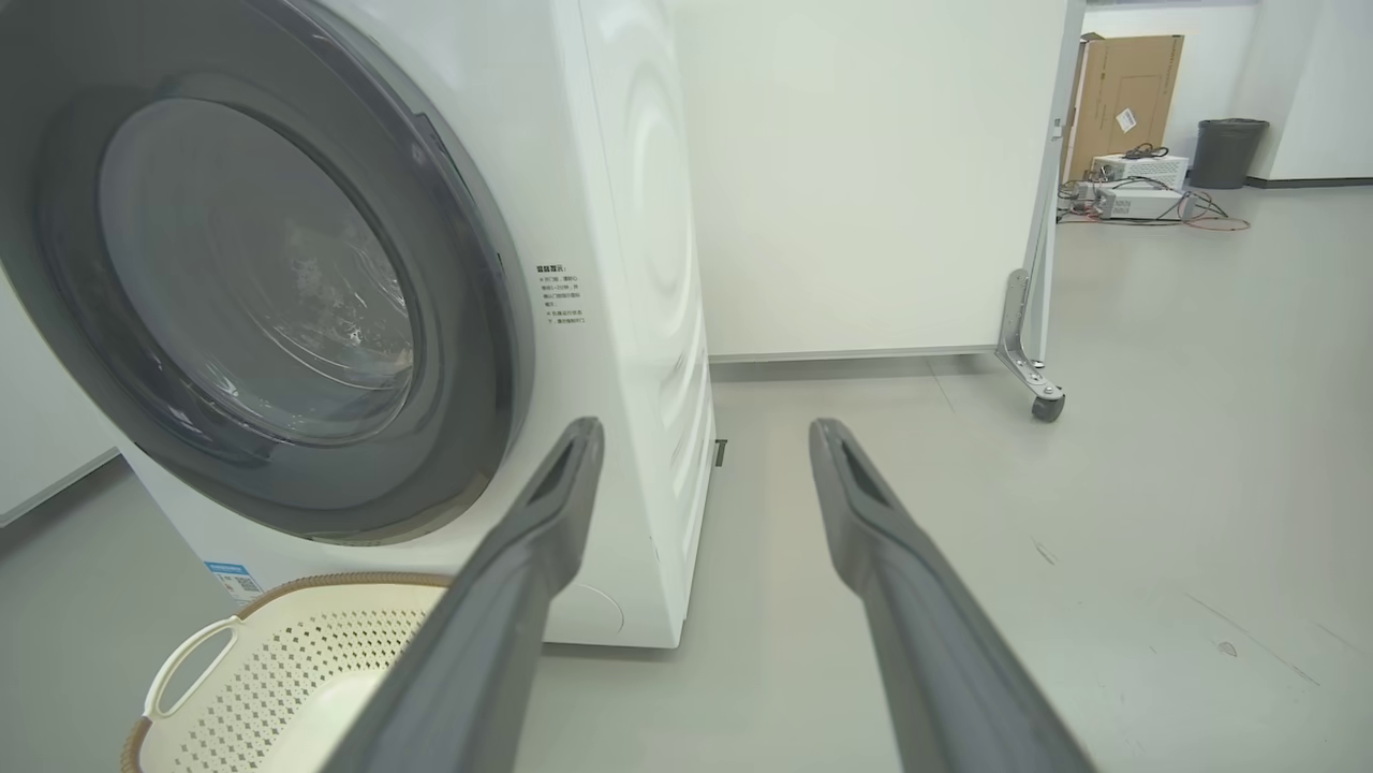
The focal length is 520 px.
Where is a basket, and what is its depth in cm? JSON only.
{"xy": [260, 720], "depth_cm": 55.2}
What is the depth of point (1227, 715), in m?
0.485
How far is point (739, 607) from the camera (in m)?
0.680
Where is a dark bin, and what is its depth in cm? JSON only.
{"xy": [1227, 143], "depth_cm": 249.2}
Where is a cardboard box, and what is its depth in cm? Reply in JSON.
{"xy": [1127, 66], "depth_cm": 261.5}
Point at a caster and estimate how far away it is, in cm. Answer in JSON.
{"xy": [1046, 409], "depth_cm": 93.7}
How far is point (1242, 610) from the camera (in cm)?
57.8
